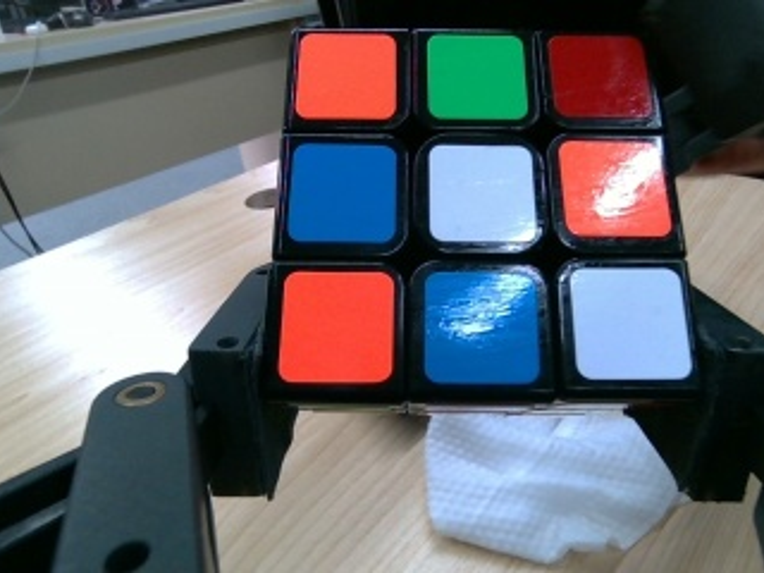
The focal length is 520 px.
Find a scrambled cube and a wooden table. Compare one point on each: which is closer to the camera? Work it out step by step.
Scrambled cube: at (478, 213), depth ≈ 8.2 cm
Wooden table: at (51, 323), depth ≈ 34.4 cm
Compare the depths: 8.2 < 34.4
Answer: scrambled cube
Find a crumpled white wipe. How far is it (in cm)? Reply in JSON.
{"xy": [547, 485], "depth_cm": 20.7}
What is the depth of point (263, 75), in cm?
174.4
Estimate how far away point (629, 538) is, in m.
0.19
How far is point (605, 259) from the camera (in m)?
0.08
